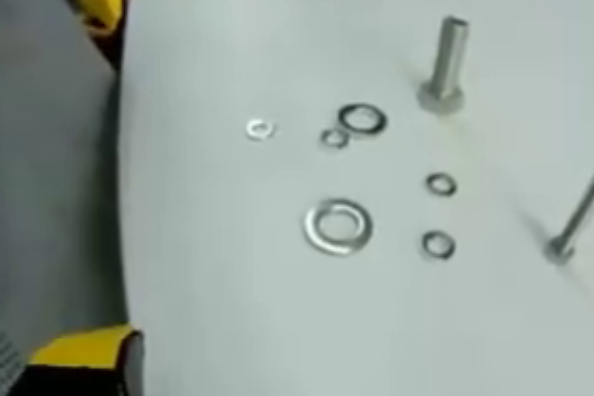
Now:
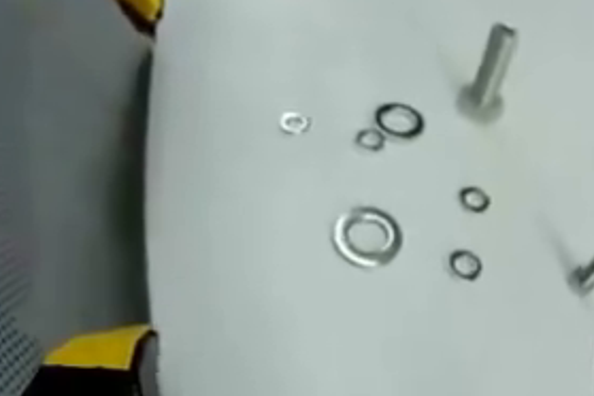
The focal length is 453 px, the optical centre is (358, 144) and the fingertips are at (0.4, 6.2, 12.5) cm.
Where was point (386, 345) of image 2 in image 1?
[365, 328]
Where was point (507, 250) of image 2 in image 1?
[479, 229]
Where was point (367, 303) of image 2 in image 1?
[342, 289]
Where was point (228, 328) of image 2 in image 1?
[207, 325]
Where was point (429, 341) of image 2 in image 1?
[408, 321]
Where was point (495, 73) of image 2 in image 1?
[451, 64]
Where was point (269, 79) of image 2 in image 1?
[234, 91]
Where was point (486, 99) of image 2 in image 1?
[446, 91]
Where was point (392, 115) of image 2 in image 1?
[354, 115]
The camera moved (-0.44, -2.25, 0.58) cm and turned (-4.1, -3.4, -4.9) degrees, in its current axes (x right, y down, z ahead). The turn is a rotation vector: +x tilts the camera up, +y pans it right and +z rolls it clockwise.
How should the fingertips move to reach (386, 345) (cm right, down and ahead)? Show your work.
In image 1: (365, 328)
Lens distortion: too large to triangulate
Depth by eye ~ 19.2 cm
Right of the camera ~ 1.3 cm
Down from the camera ~ 9.2 cm
From the fingertips = (right, down, depth) - fingertips = (1.3, 9.2, 19.2) - (0.4, 6.2, 12.5) = (0.9, 3.0, 6.7) cm
Between the fingers? no
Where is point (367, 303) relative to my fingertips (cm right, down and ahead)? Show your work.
In image 1: (342, 289)
Lens distortion: small
Corrected for the turn = (342, 289) rotated by (4.1, 3.4, 4.9) degrees = (358, 253)
Shift in y = 253 - 303 = -50 px
Pixels from centre = 253 - 144 = 109 px
Depth = (focal length * move down - pixels from centre * move ahead) / shift = (453 * (-2.25) - 109 * 0.58) / (-50) = (-1019.25 - 63.22) / (-50) = -1082.47 / (-50) = 21.6 cm
Right of the camera ~ 0.5 cm
Down from the camera ~ 7.9 cm
From the fingertips = (right, down, depth) - fingertips = (0.5, 7.9, 21.6) - (0.4, 6.2, 12.5) = (0.1, 1.7, 9.1) cm
Between the fingers? no
